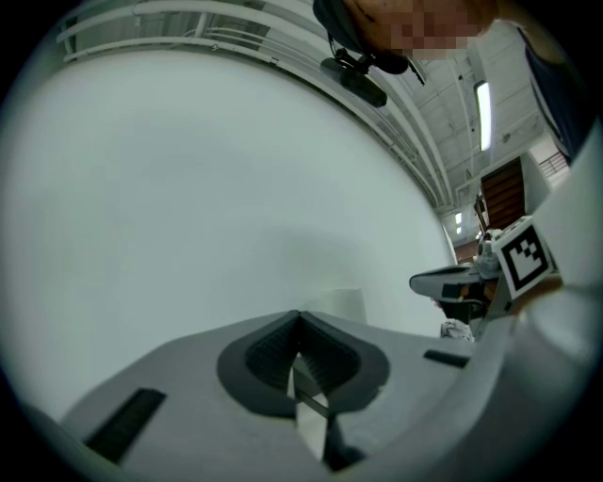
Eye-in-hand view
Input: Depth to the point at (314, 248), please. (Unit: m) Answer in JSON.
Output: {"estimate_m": 0.278}
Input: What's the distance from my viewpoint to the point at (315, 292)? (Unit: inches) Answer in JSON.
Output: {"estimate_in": 9.8}
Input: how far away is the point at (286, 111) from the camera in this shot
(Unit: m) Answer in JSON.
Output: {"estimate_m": 0.422}
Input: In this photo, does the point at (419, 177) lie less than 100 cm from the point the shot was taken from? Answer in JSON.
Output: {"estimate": false}
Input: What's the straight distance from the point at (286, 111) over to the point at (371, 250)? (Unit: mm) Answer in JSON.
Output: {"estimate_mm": 580}
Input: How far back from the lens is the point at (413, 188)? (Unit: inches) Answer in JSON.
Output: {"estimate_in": 52.7}
